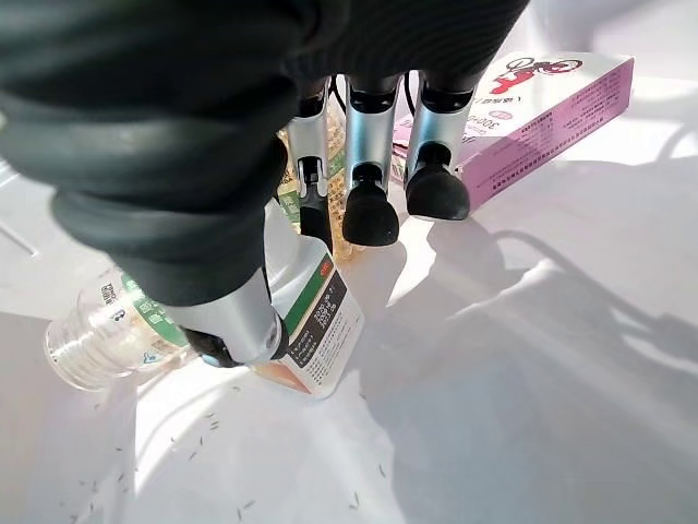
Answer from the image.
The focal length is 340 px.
the depth at the point at (606, 82)? Reply in plain English.
16.0 cm from the camera.
